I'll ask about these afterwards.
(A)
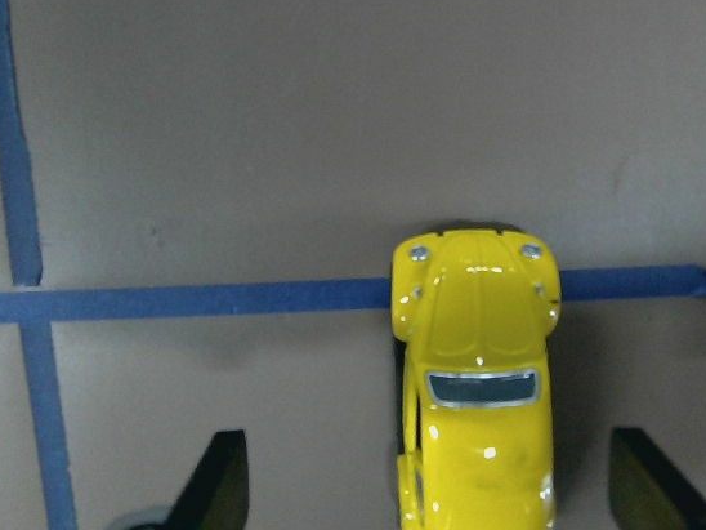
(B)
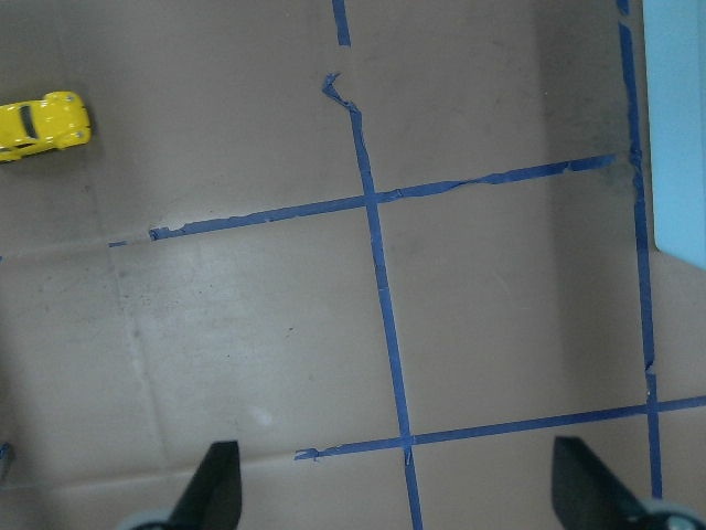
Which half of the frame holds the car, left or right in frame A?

right

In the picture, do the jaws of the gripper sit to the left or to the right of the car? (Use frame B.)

right

